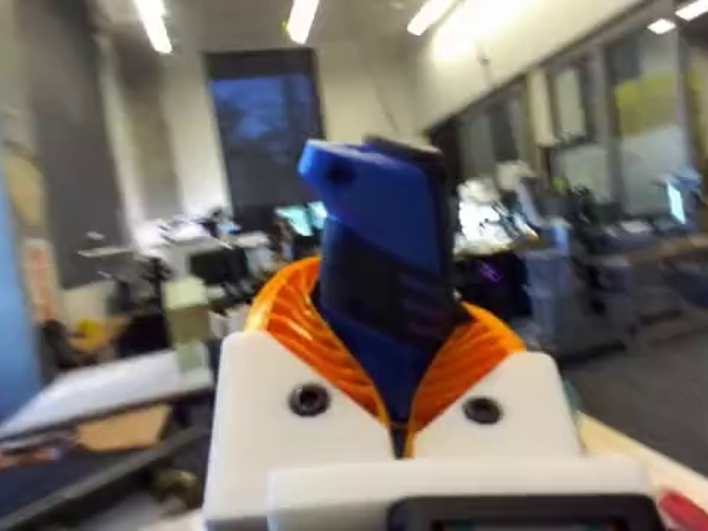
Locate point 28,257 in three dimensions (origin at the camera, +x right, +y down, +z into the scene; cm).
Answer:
(-171.8, -4.4, 299.0)

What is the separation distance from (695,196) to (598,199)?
951mm

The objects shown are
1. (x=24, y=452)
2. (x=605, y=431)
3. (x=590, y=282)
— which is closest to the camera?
(x=605, y=431)

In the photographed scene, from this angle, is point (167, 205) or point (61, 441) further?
point (167, 205)

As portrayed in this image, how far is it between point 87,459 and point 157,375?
4.574 feet

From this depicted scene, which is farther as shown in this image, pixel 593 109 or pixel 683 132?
pixel 593 109

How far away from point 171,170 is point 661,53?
483.3cm

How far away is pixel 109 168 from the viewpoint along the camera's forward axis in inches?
201.08

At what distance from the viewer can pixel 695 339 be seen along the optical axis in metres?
3.775

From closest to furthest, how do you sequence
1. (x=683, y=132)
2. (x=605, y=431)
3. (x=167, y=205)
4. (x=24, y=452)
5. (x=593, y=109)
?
(x=605, y=431) → (x=24, y=452) → (x=683, y=132) → (x=593, y=109) → (x=167, y=205)

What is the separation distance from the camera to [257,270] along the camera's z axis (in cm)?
501.6

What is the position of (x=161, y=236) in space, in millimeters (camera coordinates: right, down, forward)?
(-1843, -279, 5340)

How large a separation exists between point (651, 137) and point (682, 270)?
1320 mm

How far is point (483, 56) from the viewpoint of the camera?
5889 millimetres

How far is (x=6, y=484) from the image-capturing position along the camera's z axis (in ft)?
3.579

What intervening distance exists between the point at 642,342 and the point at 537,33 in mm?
3265

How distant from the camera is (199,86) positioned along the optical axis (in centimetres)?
589.8

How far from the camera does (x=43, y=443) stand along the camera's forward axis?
1862mm

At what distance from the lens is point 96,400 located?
2.279 meters

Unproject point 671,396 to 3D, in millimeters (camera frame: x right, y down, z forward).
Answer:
(1812, 746, 2968)

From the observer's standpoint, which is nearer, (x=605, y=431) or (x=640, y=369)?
(x=605, y=431)

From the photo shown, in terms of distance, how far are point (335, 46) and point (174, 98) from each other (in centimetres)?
192.6

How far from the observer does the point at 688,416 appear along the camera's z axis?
270.0cm
